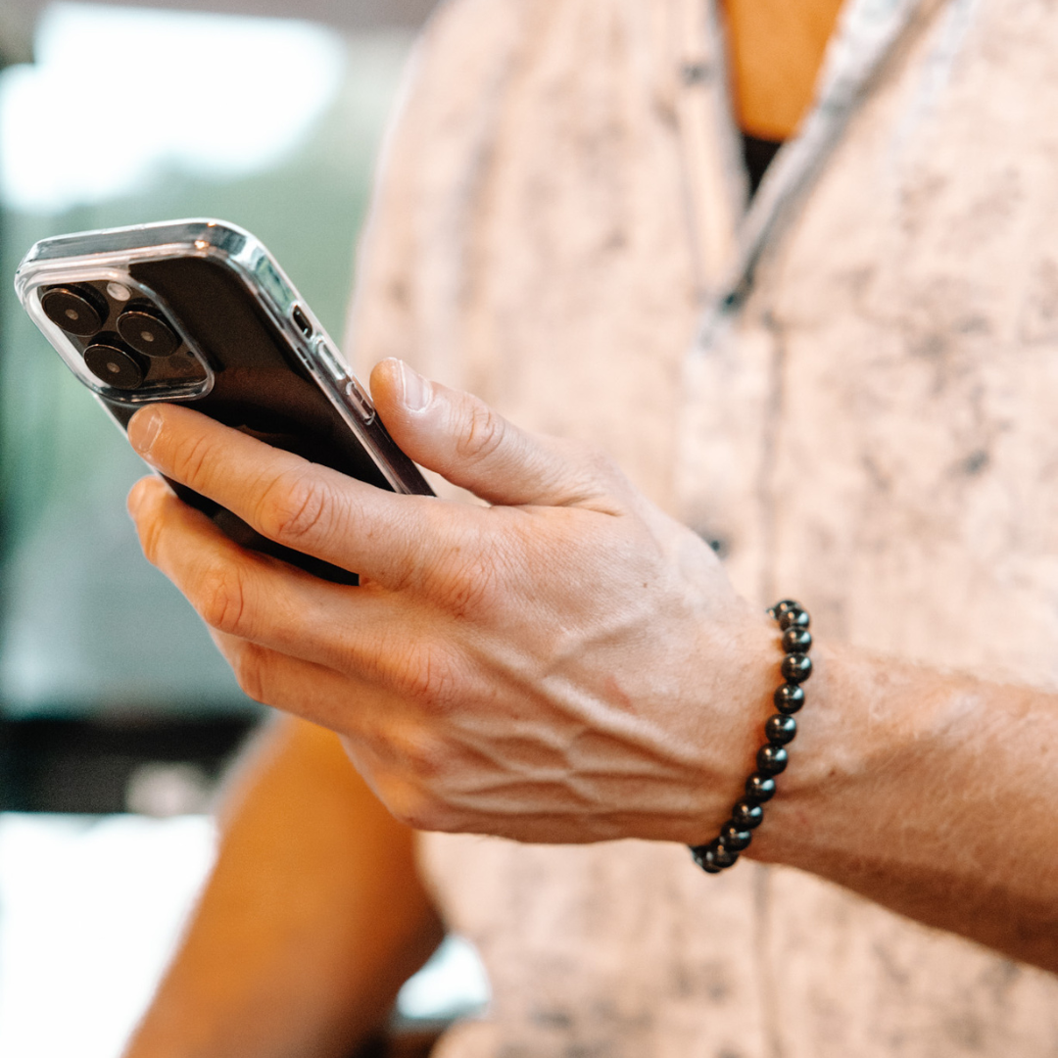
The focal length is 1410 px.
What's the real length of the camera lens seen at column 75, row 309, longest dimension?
0.7 in.

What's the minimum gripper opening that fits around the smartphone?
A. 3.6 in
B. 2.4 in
B.

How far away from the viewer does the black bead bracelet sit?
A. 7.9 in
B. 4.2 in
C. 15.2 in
C.

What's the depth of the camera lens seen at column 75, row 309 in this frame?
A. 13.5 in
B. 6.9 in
A.

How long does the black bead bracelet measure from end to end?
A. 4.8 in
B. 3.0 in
B.

